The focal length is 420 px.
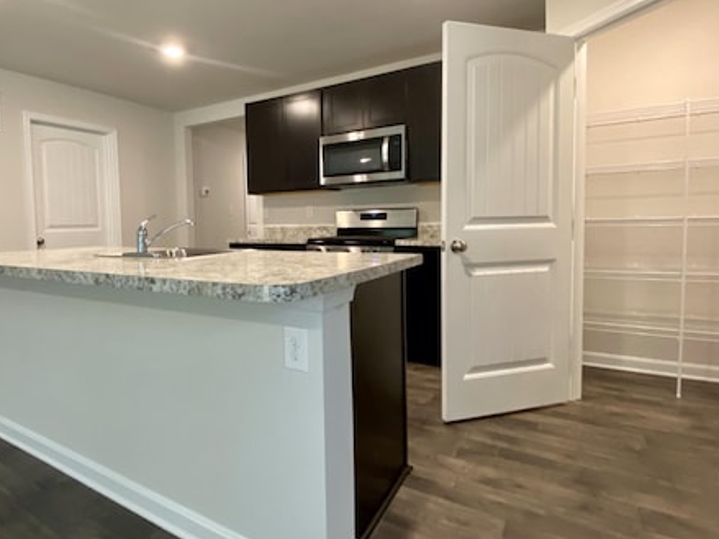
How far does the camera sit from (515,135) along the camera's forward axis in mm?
2247

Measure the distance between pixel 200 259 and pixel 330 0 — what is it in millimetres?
1827

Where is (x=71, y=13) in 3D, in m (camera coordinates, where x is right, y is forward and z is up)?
(-1.73, 2.20, 1.54)

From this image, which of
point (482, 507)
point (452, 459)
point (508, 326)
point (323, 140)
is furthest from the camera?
point (323, 140)

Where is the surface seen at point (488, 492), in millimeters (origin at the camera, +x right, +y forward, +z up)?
(464, 1763, -834)

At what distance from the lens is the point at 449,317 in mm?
2236

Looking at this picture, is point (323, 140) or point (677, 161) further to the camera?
point (323, 140)

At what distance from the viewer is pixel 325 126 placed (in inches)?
141

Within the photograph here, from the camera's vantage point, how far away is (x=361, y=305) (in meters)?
1.38

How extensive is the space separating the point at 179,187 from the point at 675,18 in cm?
446

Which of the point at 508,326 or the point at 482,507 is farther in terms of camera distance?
the point at 508,326

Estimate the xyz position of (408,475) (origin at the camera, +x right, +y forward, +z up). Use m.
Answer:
(0.18, 1.83, -0.83)

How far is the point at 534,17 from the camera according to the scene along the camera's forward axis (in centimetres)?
282

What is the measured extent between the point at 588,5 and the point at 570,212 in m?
1.04

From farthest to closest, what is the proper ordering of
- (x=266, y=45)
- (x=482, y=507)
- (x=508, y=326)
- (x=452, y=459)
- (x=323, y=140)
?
(x=323, y=140) > (x=266, y=45) > (x=508, y=326) > (x=452, y=459) > (x=482, y=507)

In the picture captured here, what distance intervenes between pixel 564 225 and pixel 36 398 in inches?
108

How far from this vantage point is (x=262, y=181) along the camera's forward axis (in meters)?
3.95

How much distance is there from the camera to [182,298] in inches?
50.2

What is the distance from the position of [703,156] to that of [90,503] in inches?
148

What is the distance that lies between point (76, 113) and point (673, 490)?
15.4 ft

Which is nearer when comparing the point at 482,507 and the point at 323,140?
the point at 482,507

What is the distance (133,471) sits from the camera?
150 centimetres

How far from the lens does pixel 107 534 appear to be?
1.37 metres
